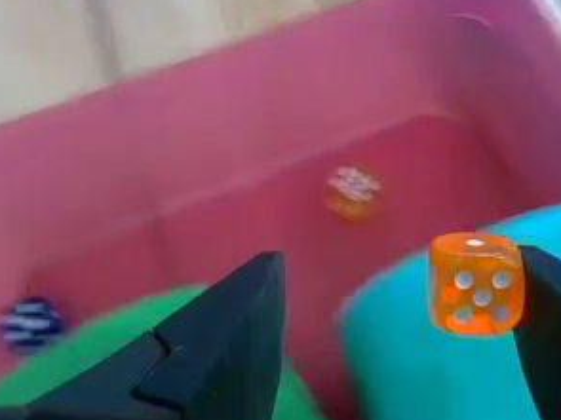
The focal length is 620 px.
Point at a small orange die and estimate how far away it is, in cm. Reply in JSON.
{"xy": [478, 293], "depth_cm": 9.9}
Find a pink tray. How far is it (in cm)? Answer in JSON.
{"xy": [101, 202], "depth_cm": 19.5}
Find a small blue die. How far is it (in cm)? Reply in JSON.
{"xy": [31, 324], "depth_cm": 18.8}
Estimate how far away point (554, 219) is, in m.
0.13
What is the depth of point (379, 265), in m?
0.21
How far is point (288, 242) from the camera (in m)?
0.21
